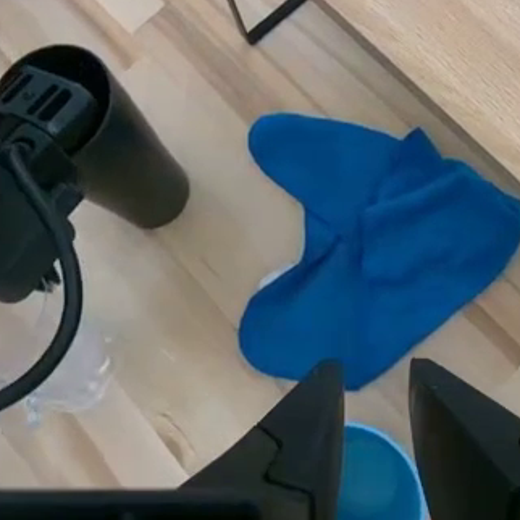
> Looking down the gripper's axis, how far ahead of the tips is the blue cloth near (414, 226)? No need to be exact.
26 cm
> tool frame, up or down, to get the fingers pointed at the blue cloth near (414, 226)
down
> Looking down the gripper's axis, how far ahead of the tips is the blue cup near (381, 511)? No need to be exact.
17 cm
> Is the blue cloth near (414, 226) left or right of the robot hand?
right
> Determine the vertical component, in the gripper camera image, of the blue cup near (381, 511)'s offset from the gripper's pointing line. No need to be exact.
down 20 cm
